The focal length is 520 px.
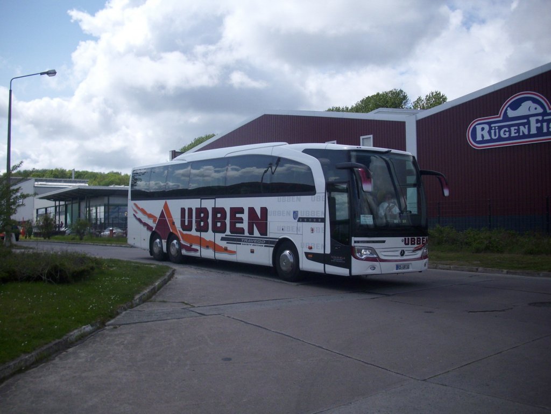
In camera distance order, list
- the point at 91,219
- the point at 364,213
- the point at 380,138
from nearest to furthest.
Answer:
the point at 364,213, the point at 380,138, the point at 91,219

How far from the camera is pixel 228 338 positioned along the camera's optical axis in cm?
769

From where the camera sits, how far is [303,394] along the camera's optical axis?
5340 mm

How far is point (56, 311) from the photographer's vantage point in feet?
27.2

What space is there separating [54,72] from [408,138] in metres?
18.4

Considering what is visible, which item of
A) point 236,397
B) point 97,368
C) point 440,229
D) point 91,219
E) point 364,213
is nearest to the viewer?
point 236,397

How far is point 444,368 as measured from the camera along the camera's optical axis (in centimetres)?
611

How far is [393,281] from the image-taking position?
14.5 meters

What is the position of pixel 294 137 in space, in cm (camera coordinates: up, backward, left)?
(441, -3322, -118)

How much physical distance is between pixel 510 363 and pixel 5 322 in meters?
6.74

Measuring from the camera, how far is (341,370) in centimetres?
613

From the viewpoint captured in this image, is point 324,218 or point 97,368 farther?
point 324,218

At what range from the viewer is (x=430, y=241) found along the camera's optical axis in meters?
23.4

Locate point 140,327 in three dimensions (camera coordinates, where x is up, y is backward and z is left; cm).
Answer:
(-194, -840, 218)

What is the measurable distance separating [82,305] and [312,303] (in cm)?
450

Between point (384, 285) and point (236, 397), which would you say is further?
point (384, 285)

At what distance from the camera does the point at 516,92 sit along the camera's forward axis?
2362 centimetres

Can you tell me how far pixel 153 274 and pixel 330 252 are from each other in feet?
15.8

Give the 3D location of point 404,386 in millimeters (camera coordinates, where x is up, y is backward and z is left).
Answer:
(-1899, -5527, -1374)

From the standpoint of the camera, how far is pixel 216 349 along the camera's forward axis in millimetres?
7094

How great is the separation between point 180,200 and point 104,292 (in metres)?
8.24

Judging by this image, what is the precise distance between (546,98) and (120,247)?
24.9 meters

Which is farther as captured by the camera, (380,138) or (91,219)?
(91,219)
